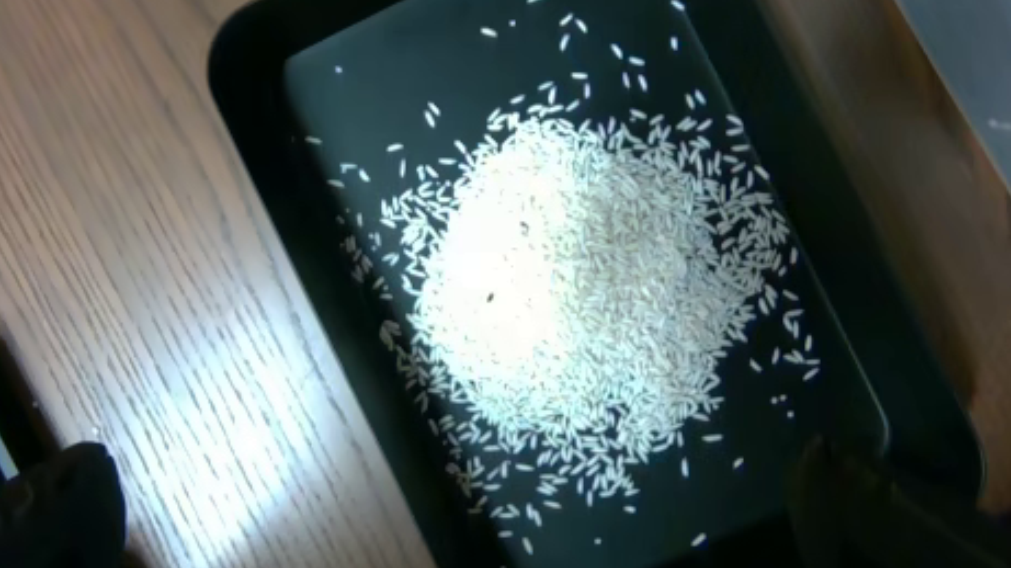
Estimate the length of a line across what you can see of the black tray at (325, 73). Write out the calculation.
Actual span ≈ 19.9 cm
Edge pixels: (355, 387), (832, 151)
Apparent span = sqrt((832 - 355)^2 + (387 - 151)^2) = 532 px
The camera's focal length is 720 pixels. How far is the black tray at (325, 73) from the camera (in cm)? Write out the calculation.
Depth = focal length * actual span / apparent span = 720 * 19.9 / 532 = 26.9 cm
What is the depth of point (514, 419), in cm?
28.5
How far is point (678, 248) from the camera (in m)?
0.281
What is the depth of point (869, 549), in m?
0.074
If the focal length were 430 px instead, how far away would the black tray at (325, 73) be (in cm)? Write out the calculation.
Depth = focal length * actual span / apparent span = 430 * 19.9 / 532 = 16.1 cm
